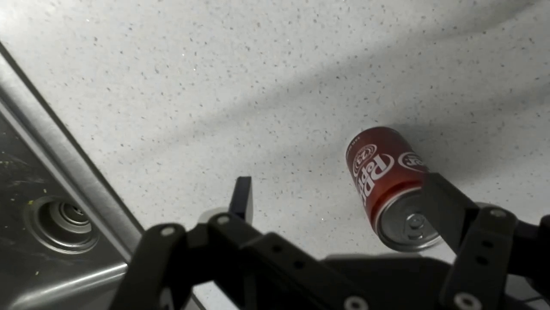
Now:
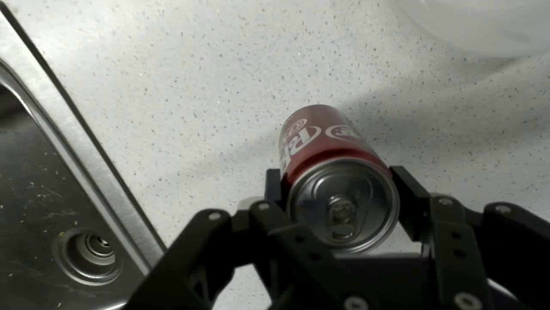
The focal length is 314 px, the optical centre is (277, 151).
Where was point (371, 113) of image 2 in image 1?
[362, 69]
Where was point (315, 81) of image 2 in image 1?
[296, 29]
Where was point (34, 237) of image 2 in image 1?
[1, 206]
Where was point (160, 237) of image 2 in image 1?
[128, 207]
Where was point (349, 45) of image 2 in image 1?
out of view
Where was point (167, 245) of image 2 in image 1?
[137, 216]
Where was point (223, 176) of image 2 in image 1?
[194, 142]
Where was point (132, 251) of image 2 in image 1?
[99, 223]
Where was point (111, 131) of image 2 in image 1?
[59, 89]
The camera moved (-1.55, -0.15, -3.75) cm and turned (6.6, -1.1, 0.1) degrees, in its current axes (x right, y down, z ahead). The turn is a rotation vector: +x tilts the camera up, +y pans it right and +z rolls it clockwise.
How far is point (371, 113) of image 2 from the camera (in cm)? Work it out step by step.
Match in image 1: (362, 69)
Lens distortion: small
Corrected for the turn = (362, 69) rotated by (-6.6, 1.1, -0.1) degrees = (366, 106)
Parallax in y = 106 - 113 = -7 px, too small to triangulate
Depth ≈ 30.9 cm
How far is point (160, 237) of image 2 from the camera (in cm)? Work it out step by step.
Match in image 1: (128, 207)
Lens distortion: small
Corrected for the turn = (128, 207) rotated by (-6.6, 1.1, -0.1) degrees = (131, 245)
Parallax in x = 131 - 160 = -29 px
Pixels from centre = 131 - 277 = -146 px
Depth = (focal length · move right - pixels from centre · move ahead) / parallax = (314 · (-1.55) - (-146) · (-3.75)) / (-29) = (-486.7 - 547.5) / (-29) = -1034.2 / (-29) = 35.7 cm
